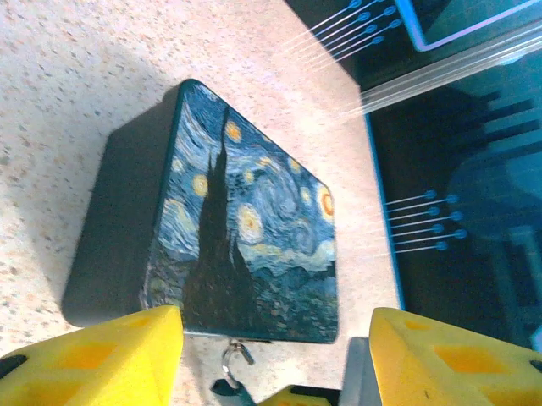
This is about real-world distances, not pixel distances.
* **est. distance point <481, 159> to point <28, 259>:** 74.4 cm
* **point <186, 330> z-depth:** 13.6 cm
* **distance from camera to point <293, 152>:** 41.6 cm
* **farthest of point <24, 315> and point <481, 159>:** point <481, 159>
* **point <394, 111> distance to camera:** 77.4 cm
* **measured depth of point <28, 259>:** 16.0 cm
